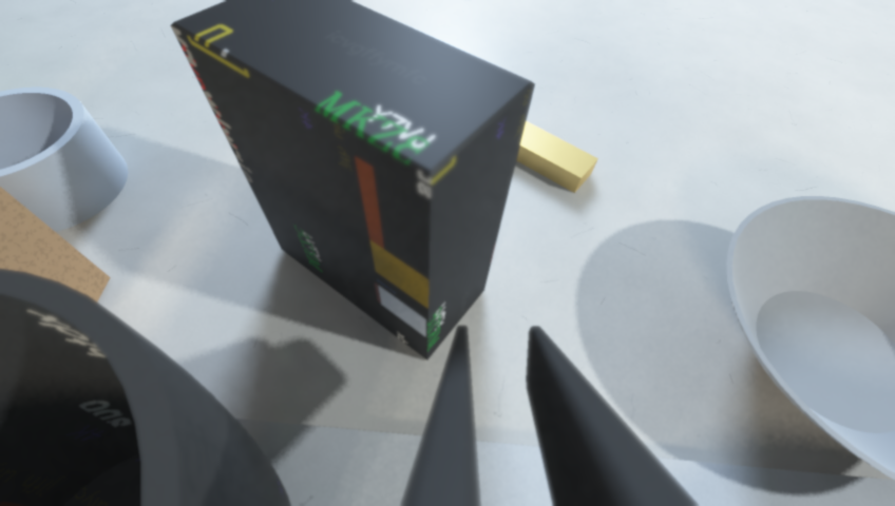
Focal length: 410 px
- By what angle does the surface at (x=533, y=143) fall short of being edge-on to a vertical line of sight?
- About 90 degrees
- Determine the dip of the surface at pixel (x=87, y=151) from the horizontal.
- About 89 degrees
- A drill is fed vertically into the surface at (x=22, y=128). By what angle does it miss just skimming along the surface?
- About 1 degree
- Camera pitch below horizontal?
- About 55 degrees
